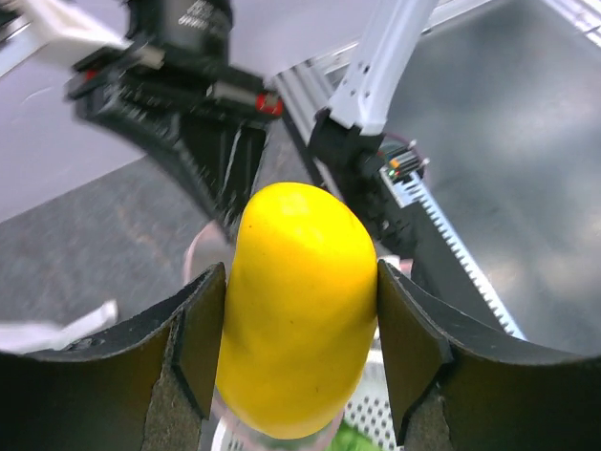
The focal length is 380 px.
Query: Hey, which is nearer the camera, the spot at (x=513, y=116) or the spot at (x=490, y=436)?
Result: spot at (x=490, y=436)
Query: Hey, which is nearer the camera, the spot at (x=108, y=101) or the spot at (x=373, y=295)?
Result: spot at (x=373, y=295)
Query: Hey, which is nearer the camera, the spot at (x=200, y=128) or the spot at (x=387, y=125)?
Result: spot at (x=200, y=128)
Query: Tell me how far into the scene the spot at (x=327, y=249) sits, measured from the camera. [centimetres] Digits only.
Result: 12.3
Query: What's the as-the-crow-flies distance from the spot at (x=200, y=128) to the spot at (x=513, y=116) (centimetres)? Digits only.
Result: 54.8
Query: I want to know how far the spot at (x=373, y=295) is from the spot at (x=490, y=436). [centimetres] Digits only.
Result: 7.6
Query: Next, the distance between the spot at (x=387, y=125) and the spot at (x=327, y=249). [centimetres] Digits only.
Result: 54.9
